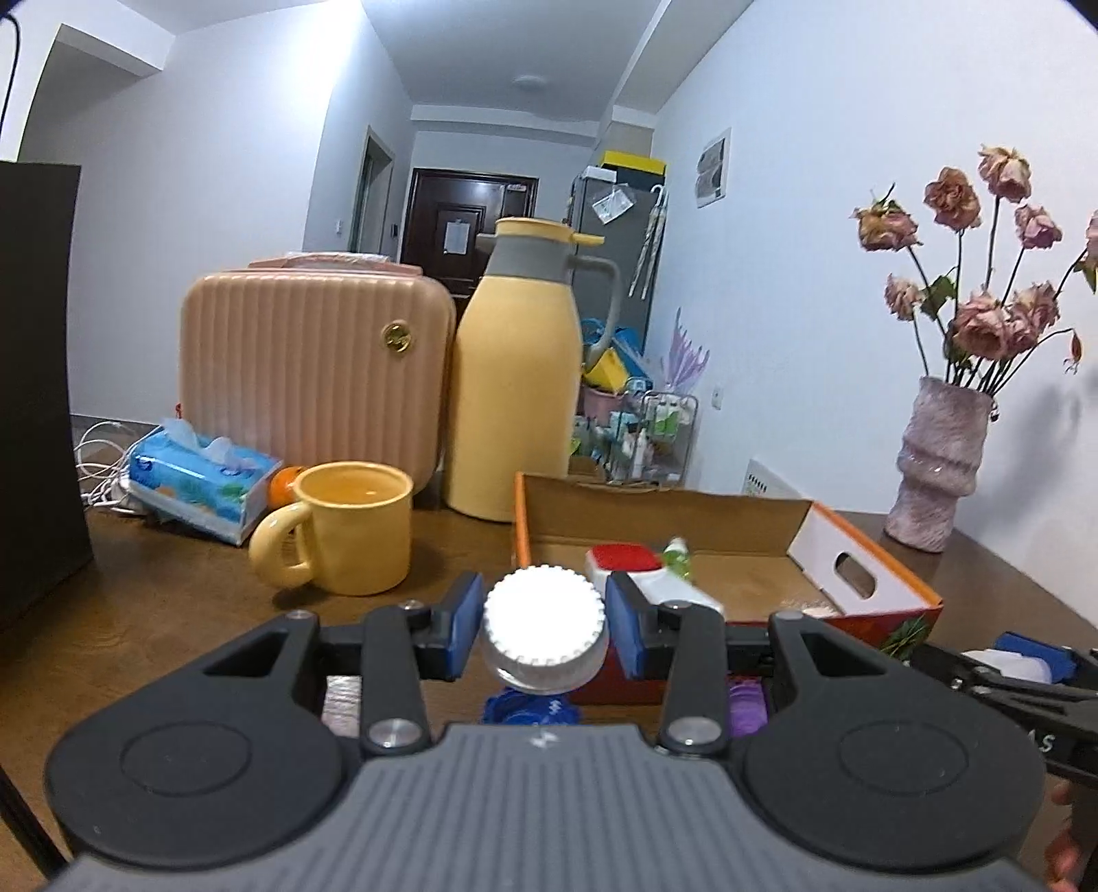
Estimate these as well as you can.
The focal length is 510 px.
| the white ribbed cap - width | 3.2 cm |
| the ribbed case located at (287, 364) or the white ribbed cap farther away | The ribbed case |
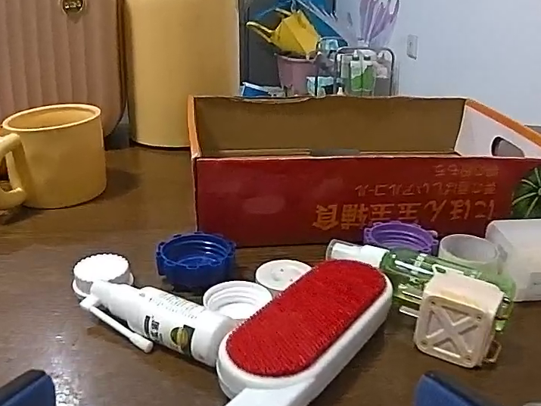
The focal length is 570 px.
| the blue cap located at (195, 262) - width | 5.2 cm |
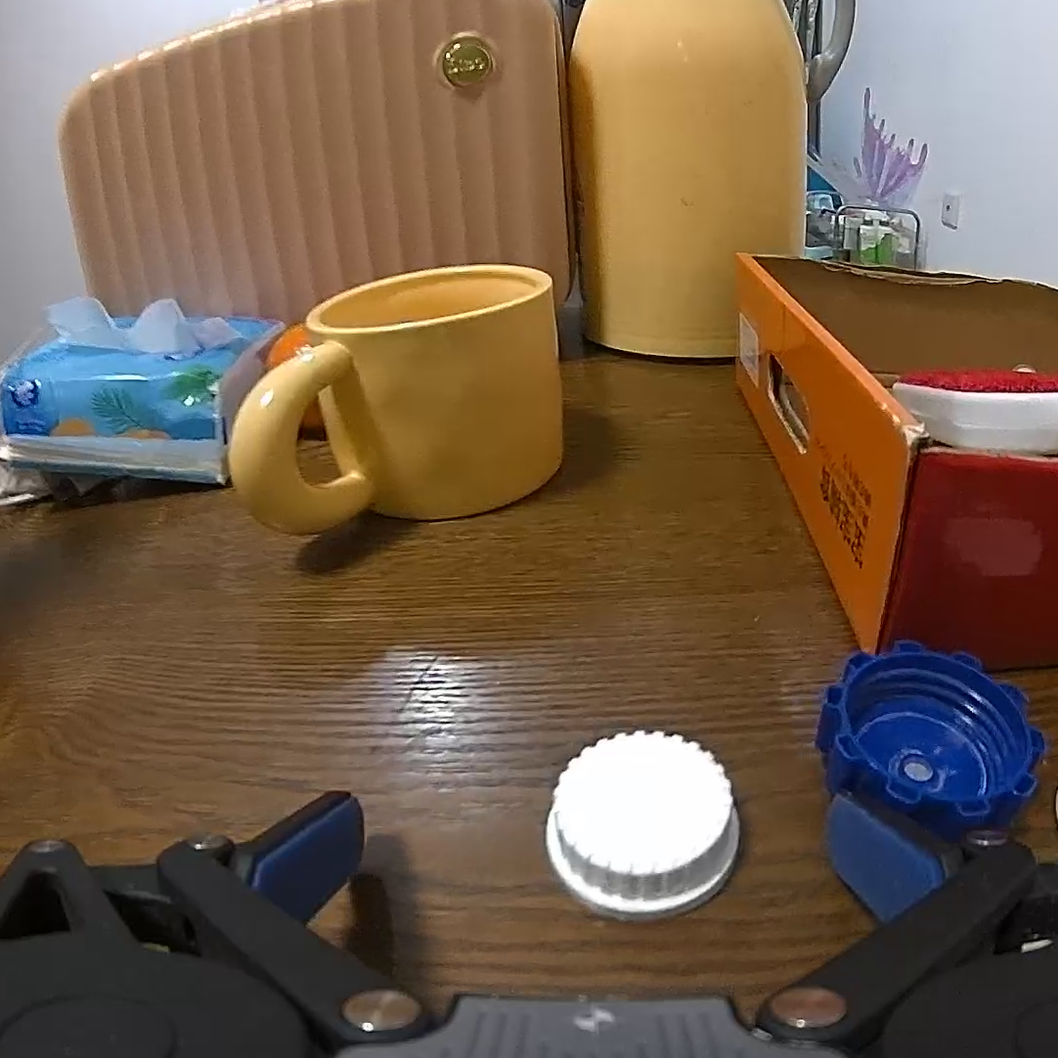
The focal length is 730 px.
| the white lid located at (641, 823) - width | 3.9 cm |
